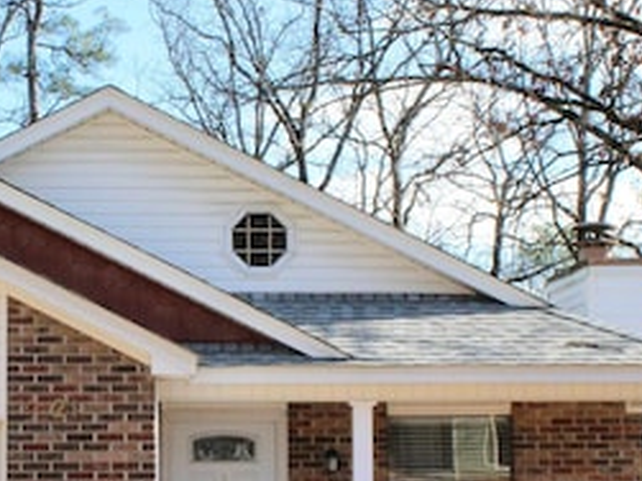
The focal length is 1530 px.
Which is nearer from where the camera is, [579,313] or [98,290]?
[98,290]

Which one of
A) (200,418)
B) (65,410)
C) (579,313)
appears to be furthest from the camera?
(579,313)

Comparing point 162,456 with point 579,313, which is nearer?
point 162,456

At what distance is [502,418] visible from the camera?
13.4 meters

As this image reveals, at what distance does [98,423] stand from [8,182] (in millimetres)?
3775

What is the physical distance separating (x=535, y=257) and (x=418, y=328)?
24.7m

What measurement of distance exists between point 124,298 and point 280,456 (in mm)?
1920

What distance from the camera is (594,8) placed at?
765 inches

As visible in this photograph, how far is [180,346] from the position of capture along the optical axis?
458 inches

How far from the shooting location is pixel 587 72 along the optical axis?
70.6 feet

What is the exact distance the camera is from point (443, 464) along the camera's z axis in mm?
13324

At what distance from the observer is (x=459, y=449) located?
1336 cm

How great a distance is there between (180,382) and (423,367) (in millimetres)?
1874

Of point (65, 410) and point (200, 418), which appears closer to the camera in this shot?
point (65, 410)

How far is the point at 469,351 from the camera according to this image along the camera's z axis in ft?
40.4

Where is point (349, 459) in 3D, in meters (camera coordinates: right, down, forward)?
(0.24, 1.88, 13.13)

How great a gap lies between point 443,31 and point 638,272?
4684 mm

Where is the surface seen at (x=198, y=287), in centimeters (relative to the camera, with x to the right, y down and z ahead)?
(-100, 39, 1250)

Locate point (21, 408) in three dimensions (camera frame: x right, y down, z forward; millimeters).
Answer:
(-2184, 1222, 10994)

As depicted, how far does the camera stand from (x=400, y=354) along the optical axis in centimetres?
1215

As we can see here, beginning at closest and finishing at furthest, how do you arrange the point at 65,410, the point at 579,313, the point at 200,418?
the point at 65,410
the point at 200,418
the point at 579,313

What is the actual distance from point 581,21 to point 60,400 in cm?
935

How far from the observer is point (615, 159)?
1980 centimetres
